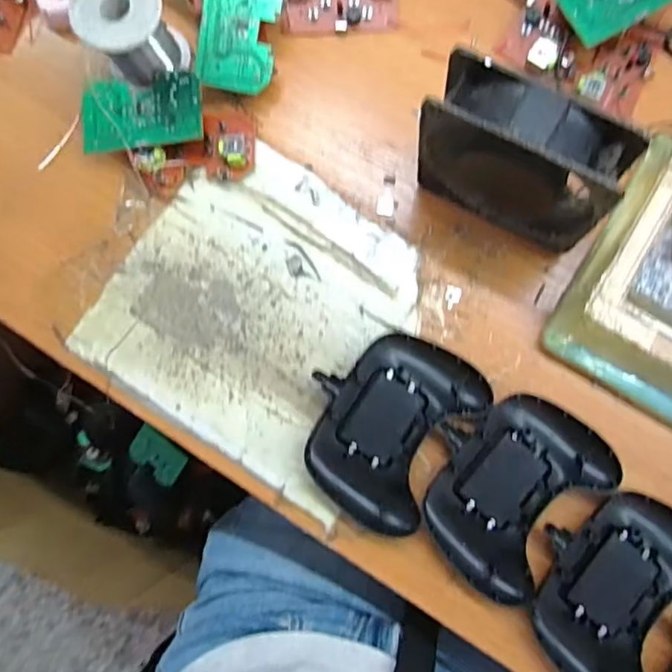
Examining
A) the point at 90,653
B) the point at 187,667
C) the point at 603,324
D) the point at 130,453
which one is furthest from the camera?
the point at 90,653

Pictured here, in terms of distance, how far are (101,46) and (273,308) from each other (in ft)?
0.701

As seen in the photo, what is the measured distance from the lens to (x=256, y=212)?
1.370ft

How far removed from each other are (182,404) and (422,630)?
240mm

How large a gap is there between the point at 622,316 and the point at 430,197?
0.517 ft

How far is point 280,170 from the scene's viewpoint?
420 millimetres

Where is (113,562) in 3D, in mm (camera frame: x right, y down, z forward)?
(-311, 317, 843)

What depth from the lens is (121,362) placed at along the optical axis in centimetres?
41.1

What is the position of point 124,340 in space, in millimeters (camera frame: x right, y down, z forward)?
(-149, 2, 412)

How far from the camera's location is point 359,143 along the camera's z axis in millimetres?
419

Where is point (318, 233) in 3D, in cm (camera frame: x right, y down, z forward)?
(-1.2, -7.6, 41.1)

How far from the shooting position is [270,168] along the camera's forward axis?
0.420 m

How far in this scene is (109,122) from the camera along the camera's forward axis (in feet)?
1.367

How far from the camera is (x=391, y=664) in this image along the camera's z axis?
1.308 feet

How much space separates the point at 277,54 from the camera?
1.415 ft

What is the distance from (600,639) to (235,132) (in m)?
0.425

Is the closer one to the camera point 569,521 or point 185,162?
point 569,521

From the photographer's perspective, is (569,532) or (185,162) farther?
(185,162)

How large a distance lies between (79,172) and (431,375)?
31.0 centimetres

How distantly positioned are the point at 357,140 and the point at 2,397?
2.532 ft

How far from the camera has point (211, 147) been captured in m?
0.423

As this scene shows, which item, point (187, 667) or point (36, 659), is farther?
point (36, 659)

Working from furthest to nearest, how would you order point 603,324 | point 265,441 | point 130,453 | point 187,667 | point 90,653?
point 90,653
point 130,453
point 187,667
point 265,441
point 603,324
